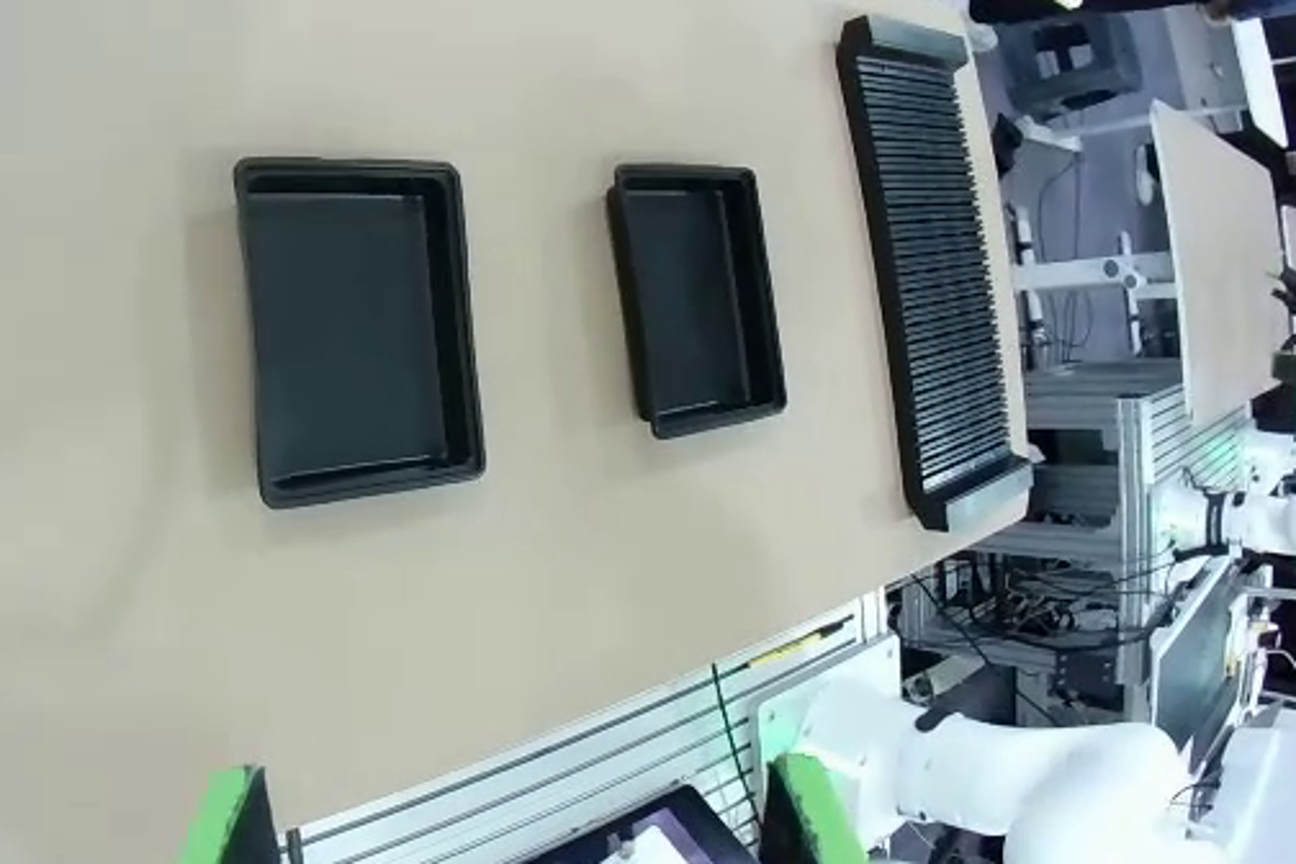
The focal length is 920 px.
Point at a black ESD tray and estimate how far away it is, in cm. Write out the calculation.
Location: (353, 245)
Endpoints: (347, 162), (373, 493)
Apparent size = √((373 - 347)² + (493 - 162)²) = 332 px
Physical size ≈ 19.0 cm
Distance from the camera = focal length · physical size / apparent size = 920 · 19.0 / 332 = 52.7 cm
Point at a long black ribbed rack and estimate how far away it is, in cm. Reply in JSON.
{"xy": [896, 70], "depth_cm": 76.4}
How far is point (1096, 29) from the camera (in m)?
2.257
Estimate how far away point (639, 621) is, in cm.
65.9
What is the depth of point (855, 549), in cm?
78.7
